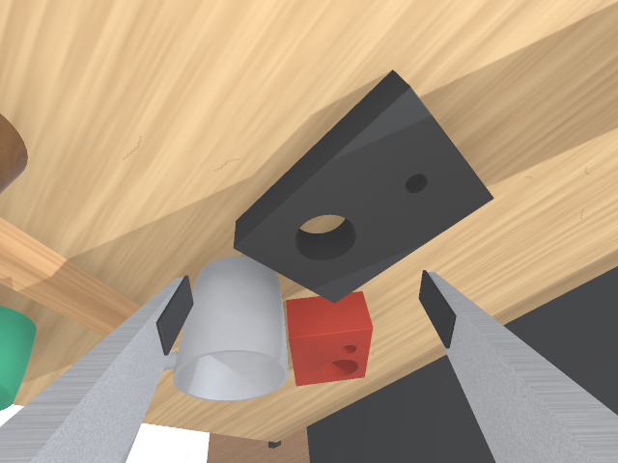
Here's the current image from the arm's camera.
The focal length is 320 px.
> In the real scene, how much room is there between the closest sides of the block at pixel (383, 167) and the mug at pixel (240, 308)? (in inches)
0.7 inches
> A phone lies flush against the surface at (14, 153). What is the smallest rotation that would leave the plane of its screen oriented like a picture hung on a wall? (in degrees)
0 degrees
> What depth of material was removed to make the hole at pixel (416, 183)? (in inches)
0.4 inches
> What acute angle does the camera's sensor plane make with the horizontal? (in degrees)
42 degrees
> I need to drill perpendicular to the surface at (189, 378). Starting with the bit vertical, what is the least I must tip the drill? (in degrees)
90 degrees
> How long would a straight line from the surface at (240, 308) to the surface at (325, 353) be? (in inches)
4.3 inches
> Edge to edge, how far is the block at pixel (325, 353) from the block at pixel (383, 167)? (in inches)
0.9 inches
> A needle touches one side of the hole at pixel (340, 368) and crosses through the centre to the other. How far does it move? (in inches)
1.3 inches
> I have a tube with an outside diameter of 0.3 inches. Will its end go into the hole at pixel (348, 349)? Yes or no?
Yes
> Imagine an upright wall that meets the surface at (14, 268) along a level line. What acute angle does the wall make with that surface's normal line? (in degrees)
0 degrees
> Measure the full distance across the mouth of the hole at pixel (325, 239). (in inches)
1.5 inches
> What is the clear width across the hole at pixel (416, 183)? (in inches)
0.5 inches
